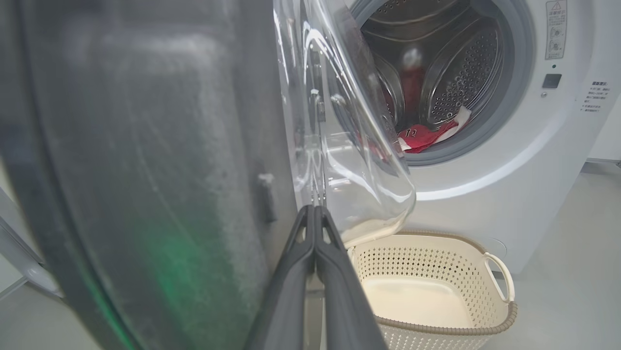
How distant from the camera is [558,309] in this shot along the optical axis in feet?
1.570

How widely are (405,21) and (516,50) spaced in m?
0.317

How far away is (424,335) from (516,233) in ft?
1.009

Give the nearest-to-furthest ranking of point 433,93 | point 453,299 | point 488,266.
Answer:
point 488,266, point 453,299, point 433,93

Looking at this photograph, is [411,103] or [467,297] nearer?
[467,297]

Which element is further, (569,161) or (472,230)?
(472,230)

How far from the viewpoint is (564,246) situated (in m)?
0.618

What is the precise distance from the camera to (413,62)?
0.618 meters

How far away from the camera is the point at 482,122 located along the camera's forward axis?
1.330 ft

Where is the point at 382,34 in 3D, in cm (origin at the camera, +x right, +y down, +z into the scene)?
(18.8, -39.2, 60.6)

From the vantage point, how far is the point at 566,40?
0.314 meters

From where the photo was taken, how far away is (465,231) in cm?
50.5

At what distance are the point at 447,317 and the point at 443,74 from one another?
57.7cm

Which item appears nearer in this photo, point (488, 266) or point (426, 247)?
point (488, 266)

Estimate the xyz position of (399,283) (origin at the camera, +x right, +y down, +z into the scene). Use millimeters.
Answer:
(213, 234, 560)

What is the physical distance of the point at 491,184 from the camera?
1.428ft

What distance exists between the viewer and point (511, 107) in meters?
0.378

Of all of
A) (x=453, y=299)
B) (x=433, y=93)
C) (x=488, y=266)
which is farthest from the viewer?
(x=433, y=93)

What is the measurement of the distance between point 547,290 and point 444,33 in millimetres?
655

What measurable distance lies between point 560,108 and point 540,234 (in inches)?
10.10

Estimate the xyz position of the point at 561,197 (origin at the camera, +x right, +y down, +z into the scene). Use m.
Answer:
(0.462, 0.022, 0.413)

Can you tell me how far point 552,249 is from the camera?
2.018 ft

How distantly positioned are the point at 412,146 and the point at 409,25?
33.4 cm
